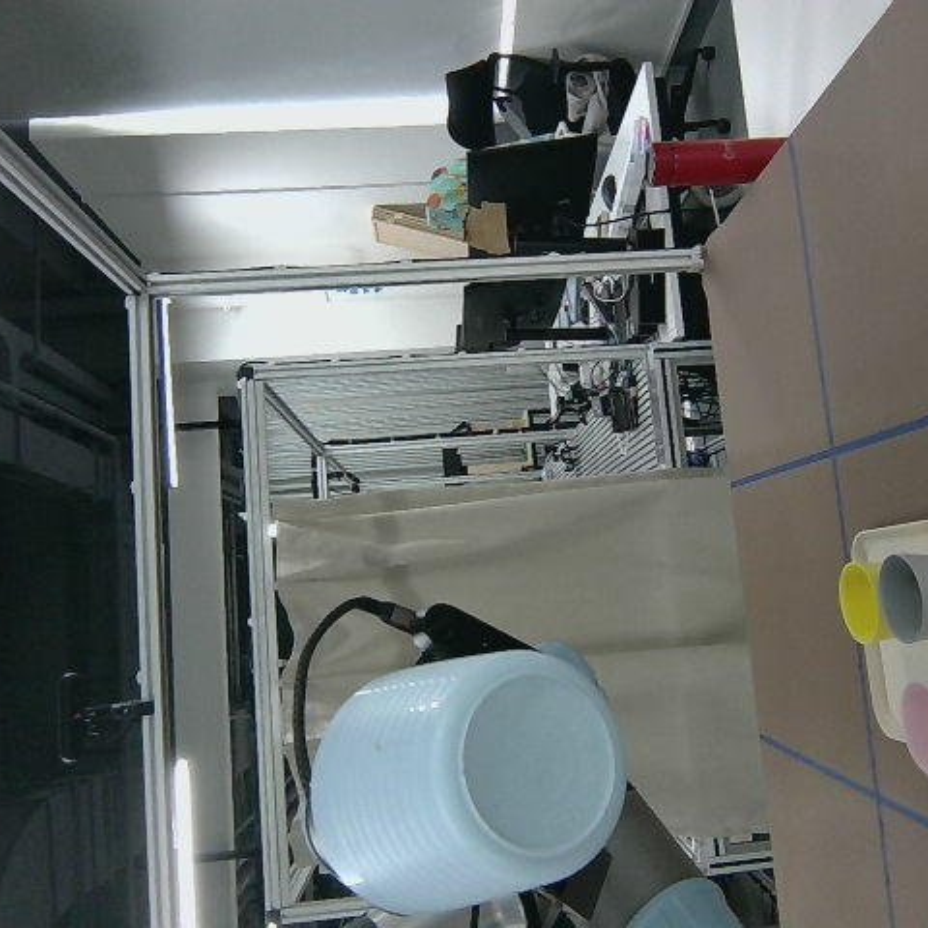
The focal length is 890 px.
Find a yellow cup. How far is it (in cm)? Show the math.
Position in the image: (859, 579)
Opposite edges: (855, 564), (870, 642)
Apparent span = sqrt((870 - 855)^2 + (642 - 564)^2) = 79 px
Physical span ≈ 7.3 cm
Depth = focal length * physical span / apparent span = 890 * 7.3 / 79 = 82.2 cm
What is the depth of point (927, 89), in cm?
80.8
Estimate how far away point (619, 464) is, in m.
2.45
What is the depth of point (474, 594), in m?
1.97
